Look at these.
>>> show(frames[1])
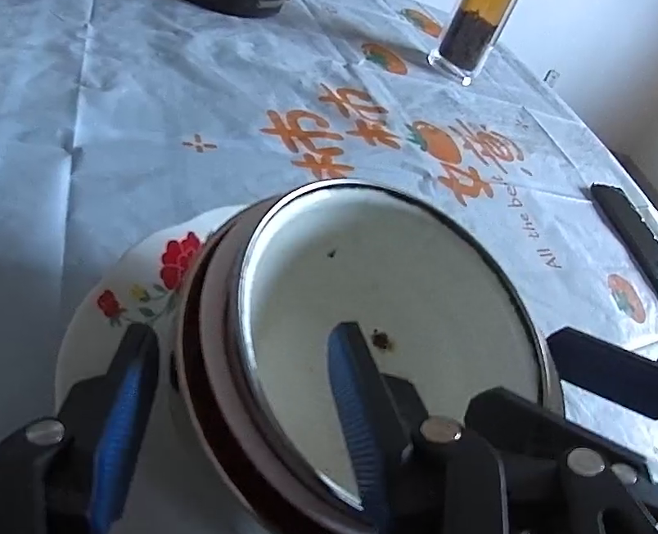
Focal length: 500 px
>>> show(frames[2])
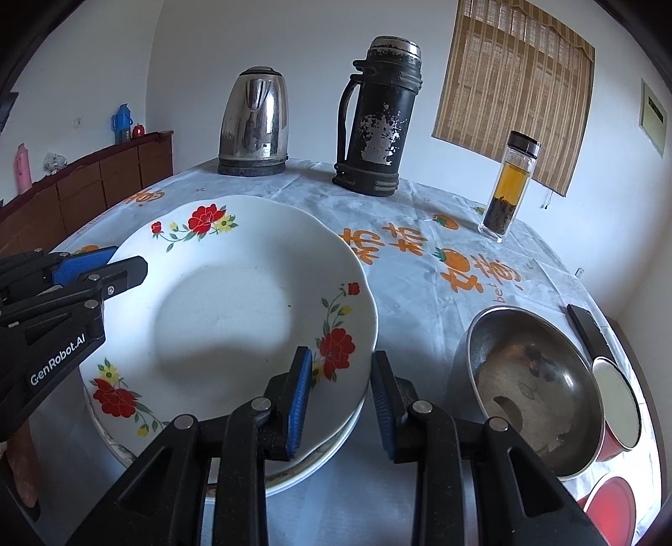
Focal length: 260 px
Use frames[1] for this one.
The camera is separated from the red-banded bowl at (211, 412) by 4.0 in.
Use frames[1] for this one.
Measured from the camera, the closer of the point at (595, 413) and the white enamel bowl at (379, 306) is the white enamel bowl at (379, 306).
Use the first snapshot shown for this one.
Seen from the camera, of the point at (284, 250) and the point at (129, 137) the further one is the point at (129, 137).
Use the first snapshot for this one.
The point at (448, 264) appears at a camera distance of 6.9 in.
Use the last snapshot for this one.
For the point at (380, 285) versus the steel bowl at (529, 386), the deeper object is the point at (380, 285).
